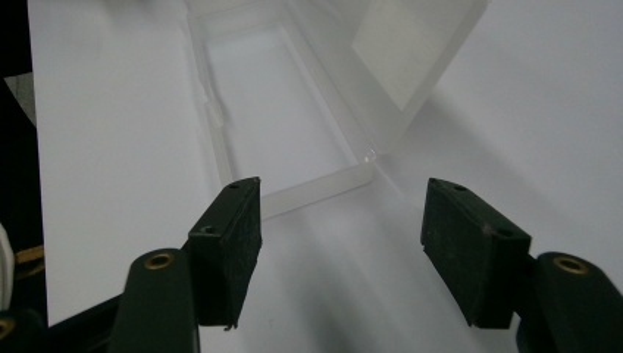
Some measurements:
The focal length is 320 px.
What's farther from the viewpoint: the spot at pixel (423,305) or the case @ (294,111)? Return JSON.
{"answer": "case @ (294,111)"}
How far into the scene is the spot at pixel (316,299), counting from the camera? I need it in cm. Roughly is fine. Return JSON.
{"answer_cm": 13}
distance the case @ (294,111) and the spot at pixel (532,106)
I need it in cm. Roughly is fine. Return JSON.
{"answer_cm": 14}
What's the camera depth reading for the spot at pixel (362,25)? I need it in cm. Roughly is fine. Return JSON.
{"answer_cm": 16}
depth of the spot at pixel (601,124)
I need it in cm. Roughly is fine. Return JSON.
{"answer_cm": 17}
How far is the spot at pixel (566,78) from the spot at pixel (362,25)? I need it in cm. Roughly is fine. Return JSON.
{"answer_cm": 13}
